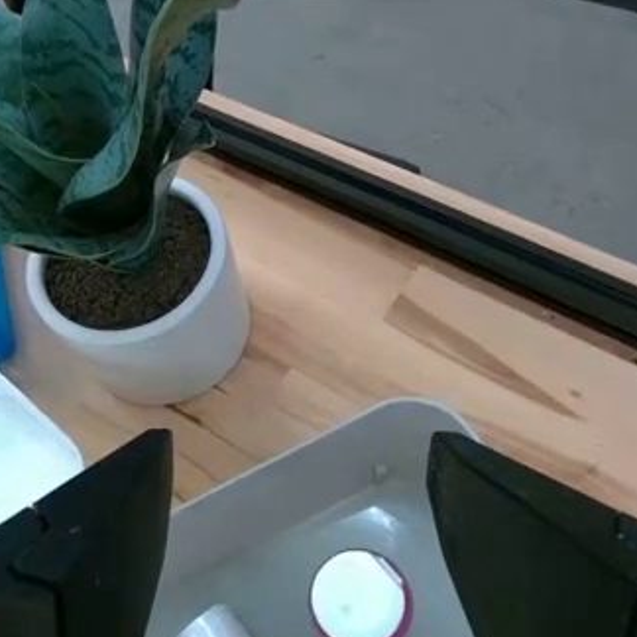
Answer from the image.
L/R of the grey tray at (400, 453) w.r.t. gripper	right
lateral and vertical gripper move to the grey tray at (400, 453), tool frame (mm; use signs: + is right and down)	(55, 80)
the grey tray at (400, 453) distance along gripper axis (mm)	141
